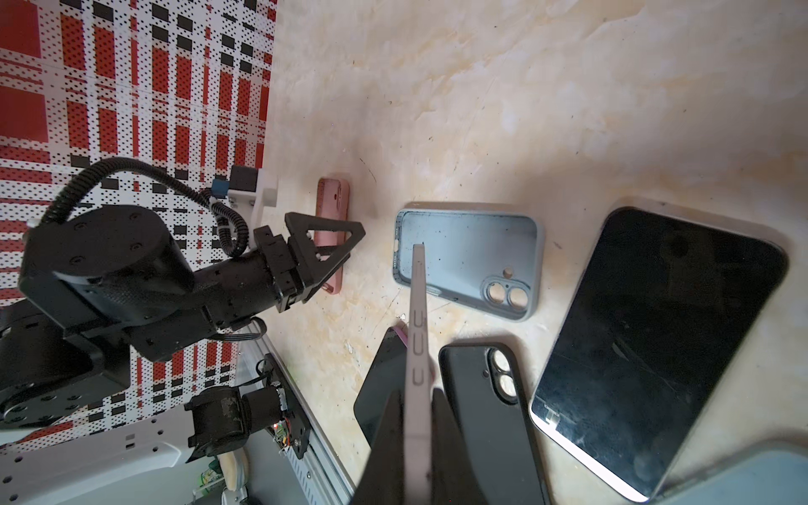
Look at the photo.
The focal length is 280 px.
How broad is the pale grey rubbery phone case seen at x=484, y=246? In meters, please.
0.08 m, roughly.
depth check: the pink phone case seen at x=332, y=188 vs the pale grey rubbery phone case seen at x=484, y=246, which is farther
Probably the pink phone case.
